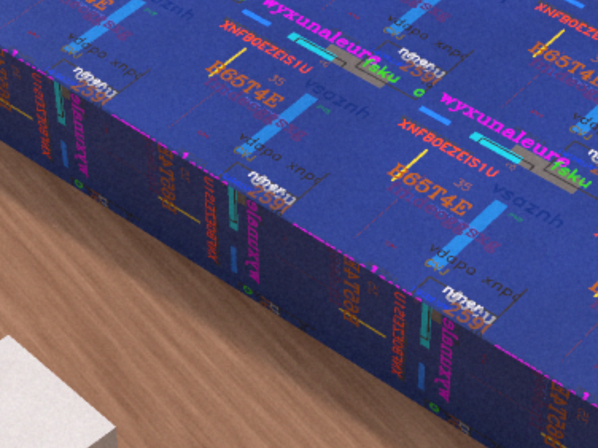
Query: Tell me the distance from the viewpoint to point (582,113). (Unit: metres)
Result: It's about 0.719 meters away.
Query: From where this photo was taken, how far away is point (525,378) in metres?
Result: 0.645 meters from the camera.
Query: What's the z-distance of point (279,146) from the camera in metres?
Result: 0.708 meters from the camera.
Query: Can you tell how far the box at (446,154) is from the camera in metres?
Result: 0.705 meters.
Query: What depth does the camera see point (0,5) at in metres?
Result: Its depth is about 0.762 meters.
Query: Does the gap between the lens and point (458,262) exceed 1.3 meters? Write 1 for yes and 0 for no.
Result: 0
